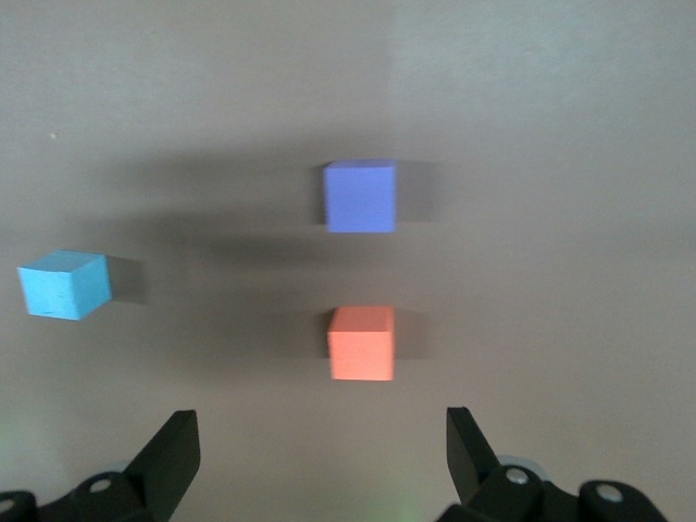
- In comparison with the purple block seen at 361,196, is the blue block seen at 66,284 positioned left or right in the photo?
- Left
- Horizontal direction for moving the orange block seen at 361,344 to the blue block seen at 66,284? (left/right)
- Left
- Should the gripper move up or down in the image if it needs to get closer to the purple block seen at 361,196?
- Up
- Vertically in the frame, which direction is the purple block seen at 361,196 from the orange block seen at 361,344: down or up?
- Up
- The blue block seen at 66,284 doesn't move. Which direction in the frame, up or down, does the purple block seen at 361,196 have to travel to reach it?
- Down
